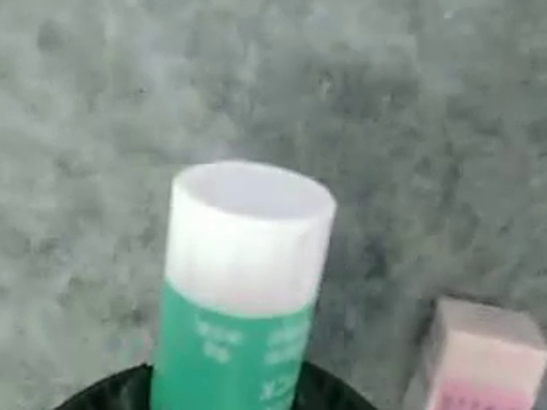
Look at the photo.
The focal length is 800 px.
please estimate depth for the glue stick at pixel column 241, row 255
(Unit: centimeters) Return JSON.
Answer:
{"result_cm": 10.1}
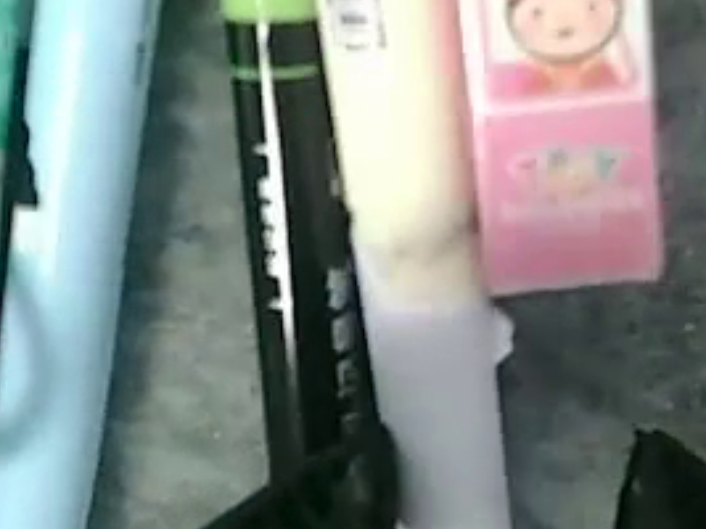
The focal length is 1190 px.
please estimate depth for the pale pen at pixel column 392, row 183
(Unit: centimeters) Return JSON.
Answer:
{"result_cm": 10.8}
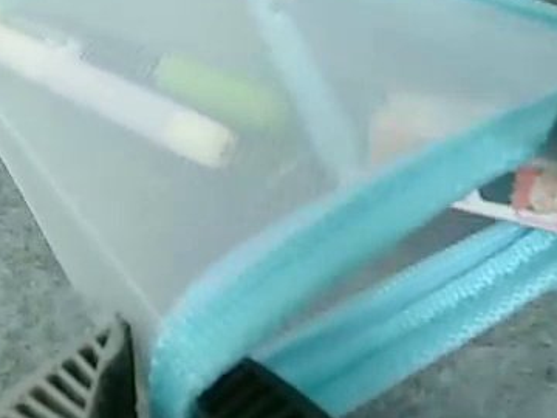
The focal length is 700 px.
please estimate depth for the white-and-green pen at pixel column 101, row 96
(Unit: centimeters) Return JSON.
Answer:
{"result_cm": 20.2}
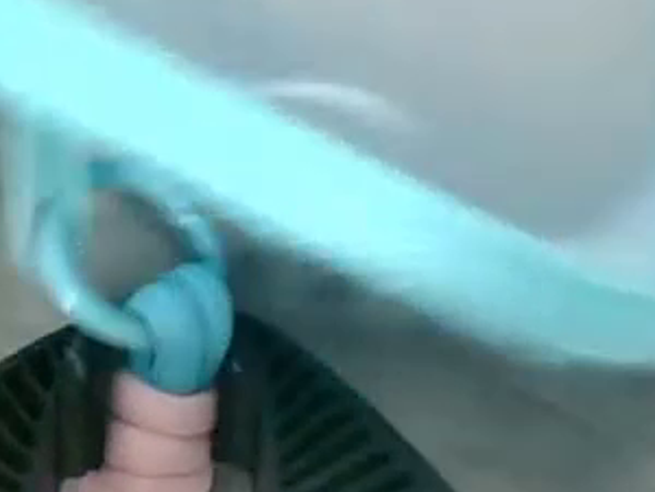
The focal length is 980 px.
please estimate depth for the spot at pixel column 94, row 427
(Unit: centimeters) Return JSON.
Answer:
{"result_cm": 11.7}
